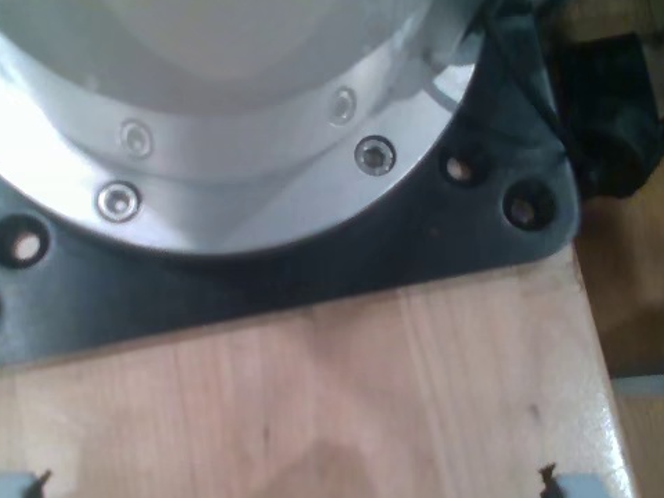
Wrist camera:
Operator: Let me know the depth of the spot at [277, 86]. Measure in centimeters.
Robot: 10.3 centimeters
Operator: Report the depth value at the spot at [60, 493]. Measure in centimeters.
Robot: 17.7 centimeters
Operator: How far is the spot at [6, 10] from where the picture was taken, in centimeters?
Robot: 8.9 centimeters
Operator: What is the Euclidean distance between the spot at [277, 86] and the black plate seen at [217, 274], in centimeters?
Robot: 7.3 centimeters
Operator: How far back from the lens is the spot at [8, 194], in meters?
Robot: 0.175 meters
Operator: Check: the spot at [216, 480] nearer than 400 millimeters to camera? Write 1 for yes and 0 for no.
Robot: 1
